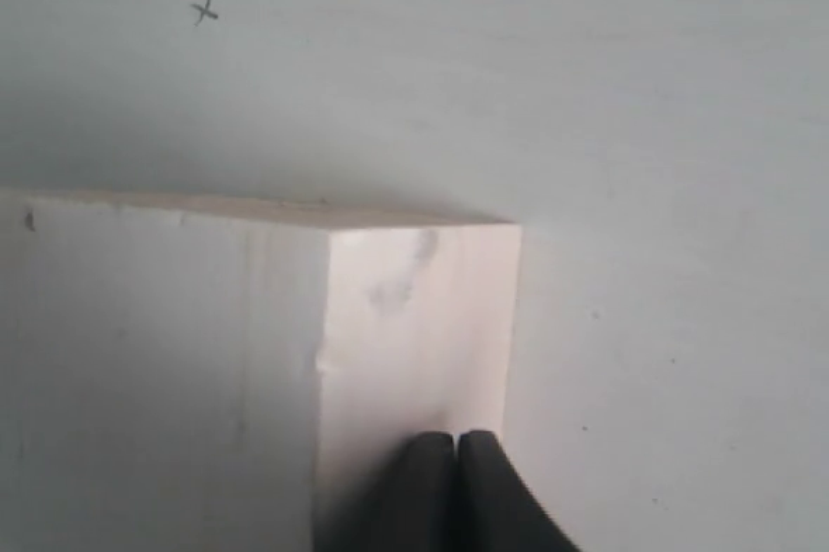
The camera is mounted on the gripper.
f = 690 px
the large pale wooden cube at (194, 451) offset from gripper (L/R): Left: 4.0 cm.
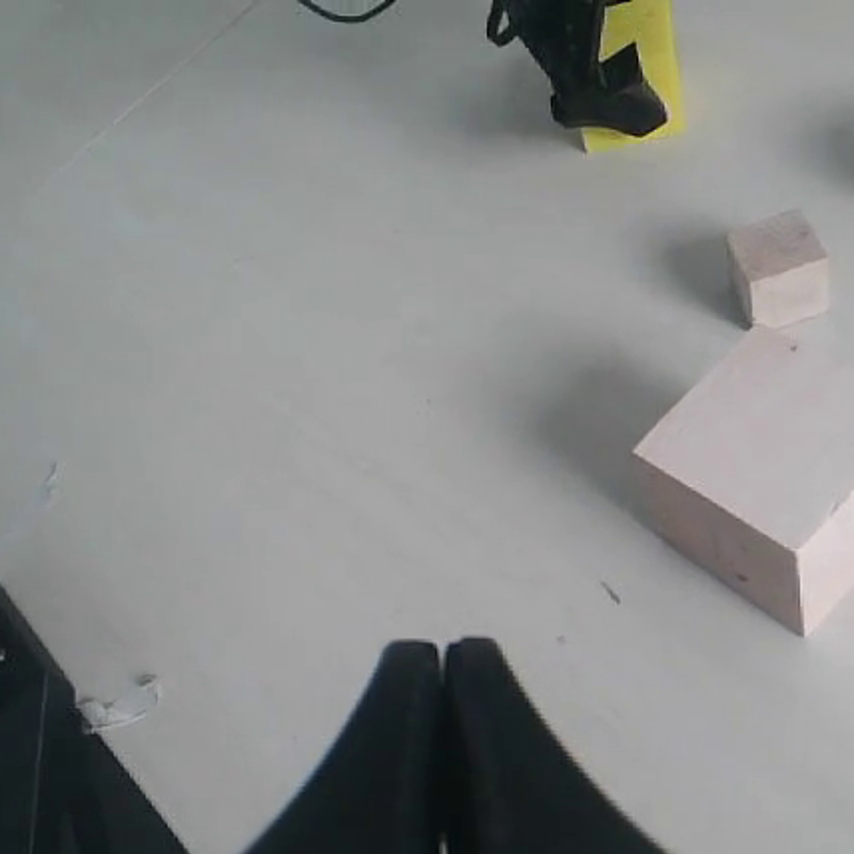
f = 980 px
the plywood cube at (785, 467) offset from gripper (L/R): Right: 13.7 cm.
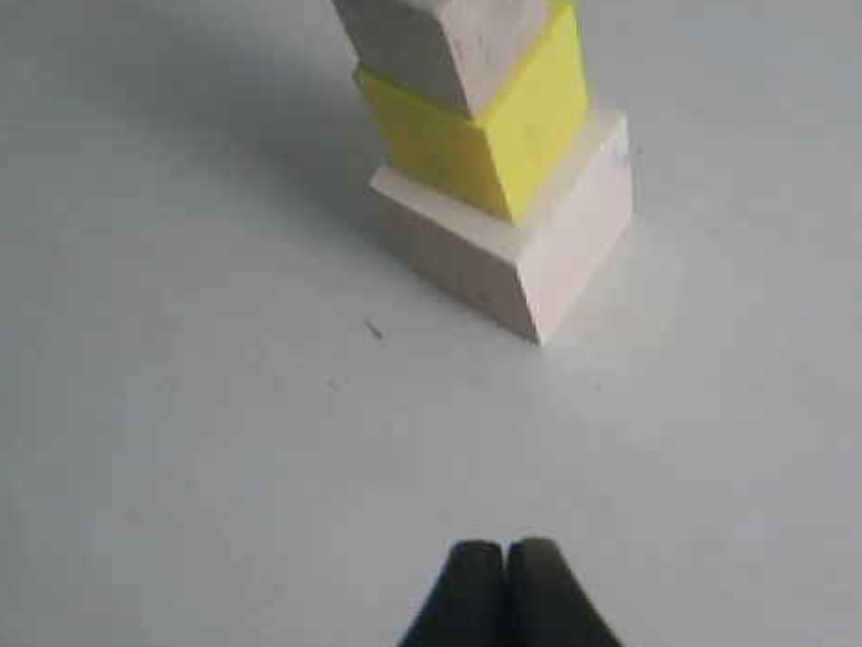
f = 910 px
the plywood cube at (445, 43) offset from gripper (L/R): Left: 1.4 cm.
